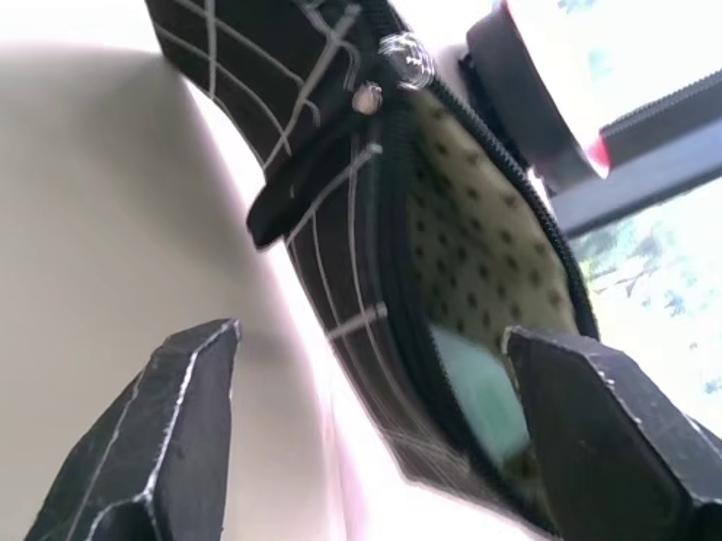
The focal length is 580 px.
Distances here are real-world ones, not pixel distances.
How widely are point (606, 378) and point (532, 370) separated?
0.074 feet

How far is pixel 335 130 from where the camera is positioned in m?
0.151

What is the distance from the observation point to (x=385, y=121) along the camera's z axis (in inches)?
5.60

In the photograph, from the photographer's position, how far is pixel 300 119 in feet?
0.536

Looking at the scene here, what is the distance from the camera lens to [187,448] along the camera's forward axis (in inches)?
2.65

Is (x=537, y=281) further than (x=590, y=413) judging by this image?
Yes

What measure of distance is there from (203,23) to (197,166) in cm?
5.6

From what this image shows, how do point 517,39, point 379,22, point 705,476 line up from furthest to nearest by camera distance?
point 517,39 > point 379,22 > point 705,476

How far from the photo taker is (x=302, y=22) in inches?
5.70

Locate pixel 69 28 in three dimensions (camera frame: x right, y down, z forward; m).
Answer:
(-0.104, -0.086, 0.198)

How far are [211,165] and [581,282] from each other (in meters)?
0.139

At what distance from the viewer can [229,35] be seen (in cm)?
16.7

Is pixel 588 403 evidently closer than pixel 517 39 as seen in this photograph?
Yes

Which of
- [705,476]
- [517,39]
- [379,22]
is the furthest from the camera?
[517,39]

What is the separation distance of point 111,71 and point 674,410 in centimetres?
20.6

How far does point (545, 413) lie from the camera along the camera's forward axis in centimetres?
9.0

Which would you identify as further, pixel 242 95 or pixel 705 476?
pixel 242 95

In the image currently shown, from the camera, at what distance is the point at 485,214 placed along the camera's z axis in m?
0.155

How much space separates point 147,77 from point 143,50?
0.014 meters

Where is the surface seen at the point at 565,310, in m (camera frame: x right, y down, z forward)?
(0.054, 0.011, 0.155)

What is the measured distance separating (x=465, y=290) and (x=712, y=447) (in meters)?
0.101

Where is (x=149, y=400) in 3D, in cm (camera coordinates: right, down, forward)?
(-2.6, 1.6, 6.8)

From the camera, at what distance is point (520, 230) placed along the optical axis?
0.153 metres
